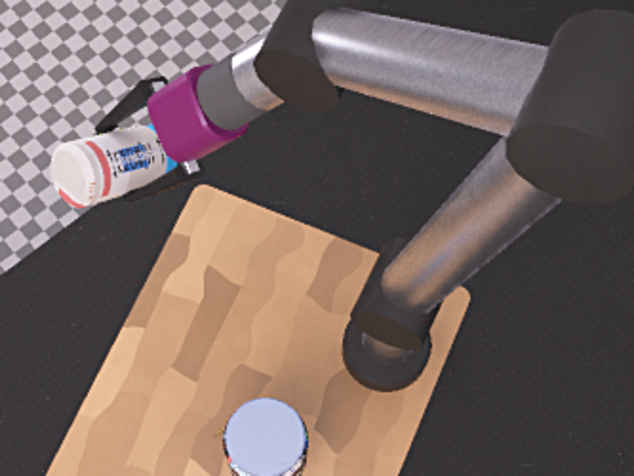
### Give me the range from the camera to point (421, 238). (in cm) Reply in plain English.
I'd estimate 79.2 cm.

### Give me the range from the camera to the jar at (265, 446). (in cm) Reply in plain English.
I'd estimate 95.1 cm.

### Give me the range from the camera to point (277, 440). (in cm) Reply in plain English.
I'd estimate 95.3 cm.

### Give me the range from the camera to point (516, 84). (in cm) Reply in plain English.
I'd estimate 58.8 cm.

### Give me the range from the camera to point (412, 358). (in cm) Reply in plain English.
I'd estimate 106.3 cm.

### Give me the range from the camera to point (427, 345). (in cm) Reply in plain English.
I'd estimate 107.0 cm.

